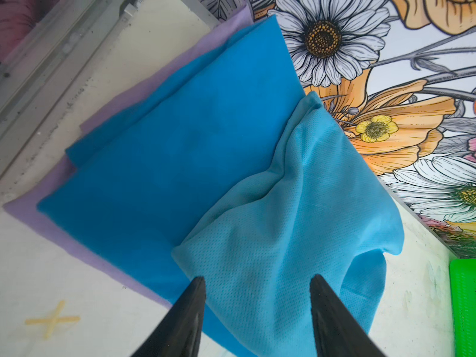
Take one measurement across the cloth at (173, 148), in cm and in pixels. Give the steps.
True span: about 19.8 cm
Edge pixels: (100, 256), (261, 21)
Span in the image = sqrt((261 - 100)^2 + (256 - 21)^2) = 285 px
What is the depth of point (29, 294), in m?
0.114
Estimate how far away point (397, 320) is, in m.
0.374
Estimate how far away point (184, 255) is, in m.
0.106
